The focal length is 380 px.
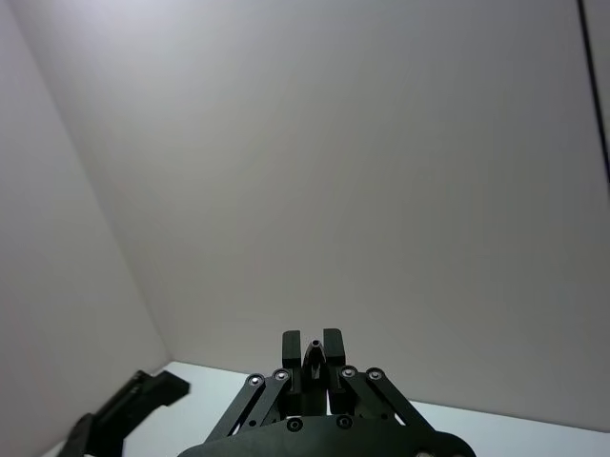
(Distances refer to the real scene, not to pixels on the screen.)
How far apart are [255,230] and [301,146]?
20.7 cm

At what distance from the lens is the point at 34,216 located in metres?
0.725

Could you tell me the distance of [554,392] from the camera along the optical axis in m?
0.467

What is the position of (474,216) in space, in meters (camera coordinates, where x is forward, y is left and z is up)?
(0.441, -0.201, 0.015)

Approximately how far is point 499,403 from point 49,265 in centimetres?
83.0

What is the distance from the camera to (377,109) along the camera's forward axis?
0.461 metres

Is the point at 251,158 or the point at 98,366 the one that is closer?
the point at 251,158

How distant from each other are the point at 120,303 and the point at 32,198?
284 mm

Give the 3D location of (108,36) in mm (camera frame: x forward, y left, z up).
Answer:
(720, 379, 373)

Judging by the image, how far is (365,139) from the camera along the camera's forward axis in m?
0.488

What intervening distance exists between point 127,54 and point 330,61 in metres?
0.450

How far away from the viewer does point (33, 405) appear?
0.695 meters

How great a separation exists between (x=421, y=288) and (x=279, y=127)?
0.314 m

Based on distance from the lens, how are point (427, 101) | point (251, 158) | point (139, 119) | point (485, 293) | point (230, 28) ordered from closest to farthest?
1. point (427, 101)
2. point (485, 293)
3. point (230, 28)
4. point (251, 158)
5. point (139, 119)

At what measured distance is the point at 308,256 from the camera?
643 mm

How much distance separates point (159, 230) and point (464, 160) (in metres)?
0.737

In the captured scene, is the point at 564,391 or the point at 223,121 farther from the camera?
the point at 223,121

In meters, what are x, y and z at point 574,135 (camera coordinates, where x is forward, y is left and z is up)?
(0.352, -0.256, 0.088)

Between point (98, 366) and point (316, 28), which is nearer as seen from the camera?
point (316, 28)

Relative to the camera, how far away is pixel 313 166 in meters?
0.558

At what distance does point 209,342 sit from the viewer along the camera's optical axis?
100.9 cm

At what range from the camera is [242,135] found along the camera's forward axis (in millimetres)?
614

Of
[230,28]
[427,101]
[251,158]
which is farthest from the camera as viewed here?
[251,158]
